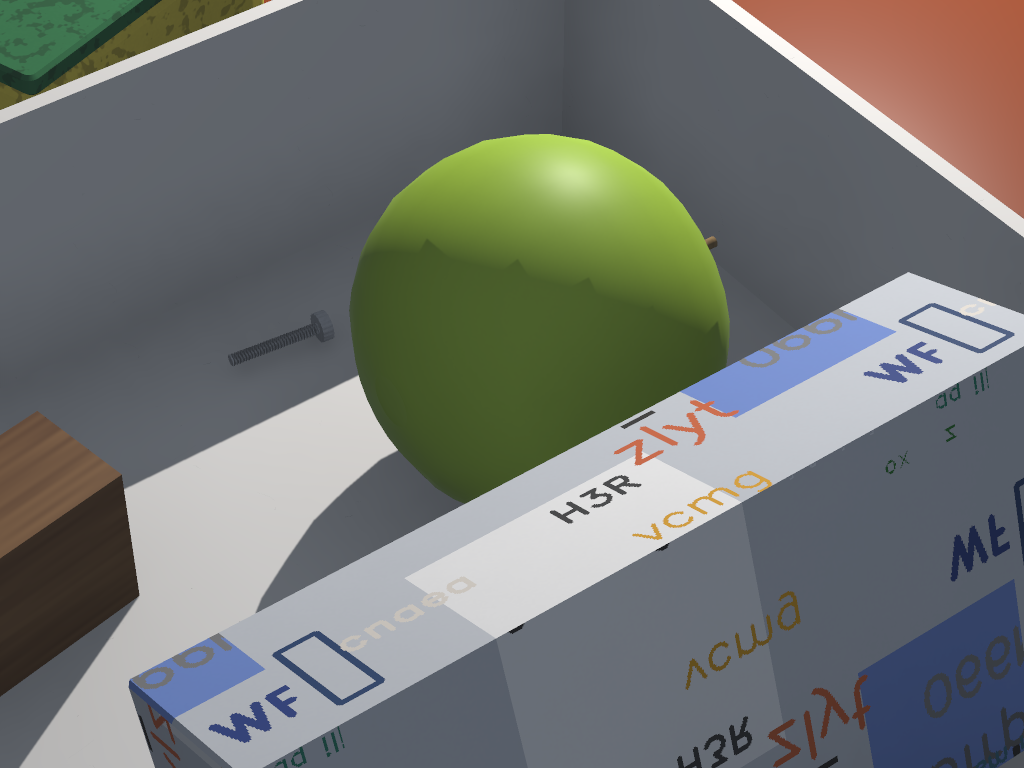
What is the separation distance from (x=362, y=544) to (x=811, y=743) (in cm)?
12.9

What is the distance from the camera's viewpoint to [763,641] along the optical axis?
1.466ft

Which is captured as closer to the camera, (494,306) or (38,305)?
(494,306)

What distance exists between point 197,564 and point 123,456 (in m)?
0.04

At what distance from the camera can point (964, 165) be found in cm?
65.1

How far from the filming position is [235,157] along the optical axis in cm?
58.9

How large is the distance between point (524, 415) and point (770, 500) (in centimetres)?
8.1

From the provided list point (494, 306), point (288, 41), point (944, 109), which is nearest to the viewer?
point (494, 306)

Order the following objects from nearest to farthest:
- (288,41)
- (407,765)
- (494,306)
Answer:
(407,765) → (494,306) → (288,41)

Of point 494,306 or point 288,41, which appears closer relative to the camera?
point 494,306

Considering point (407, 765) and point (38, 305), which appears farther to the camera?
point (38, 305)

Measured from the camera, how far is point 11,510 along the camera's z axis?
508 millimetres

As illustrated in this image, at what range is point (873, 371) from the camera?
0.47 m

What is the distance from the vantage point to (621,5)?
0.61 meters

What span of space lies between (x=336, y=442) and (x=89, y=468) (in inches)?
2.91

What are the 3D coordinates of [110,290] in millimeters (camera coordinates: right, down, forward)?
(-93, -22, 590)

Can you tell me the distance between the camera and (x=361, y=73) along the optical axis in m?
0.60

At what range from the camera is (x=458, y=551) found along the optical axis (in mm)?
439

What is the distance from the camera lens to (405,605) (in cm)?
42.7

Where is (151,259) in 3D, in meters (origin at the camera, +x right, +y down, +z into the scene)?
(-0.084, -0.029, 0.592)

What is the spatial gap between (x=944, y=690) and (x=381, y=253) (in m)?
0.14

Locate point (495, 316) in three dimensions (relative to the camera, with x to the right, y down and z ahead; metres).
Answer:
(-0.003, -0.013, 0.502)
